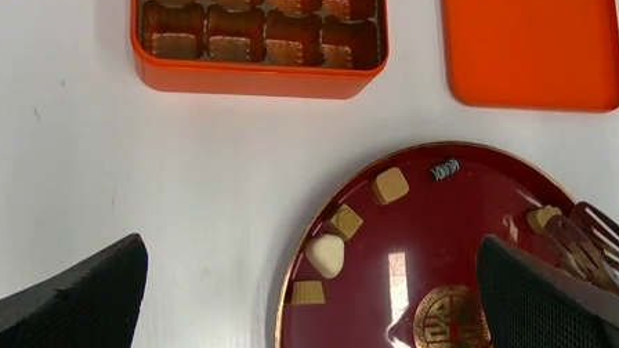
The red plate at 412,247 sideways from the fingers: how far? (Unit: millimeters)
right: 77 mm
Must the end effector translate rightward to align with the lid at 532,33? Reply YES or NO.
YES
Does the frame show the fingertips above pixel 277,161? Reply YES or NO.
NO
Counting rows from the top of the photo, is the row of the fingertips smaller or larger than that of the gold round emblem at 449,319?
smaller
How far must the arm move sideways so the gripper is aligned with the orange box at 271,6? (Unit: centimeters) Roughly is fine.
left: 3 cm
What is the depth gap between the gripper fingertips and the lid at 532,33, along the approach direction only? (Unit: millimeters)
352 mm
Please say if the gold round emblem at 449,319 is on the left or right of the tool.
right
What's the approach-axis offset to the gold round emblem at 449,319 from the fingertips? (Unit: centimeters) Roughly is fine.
11 cm
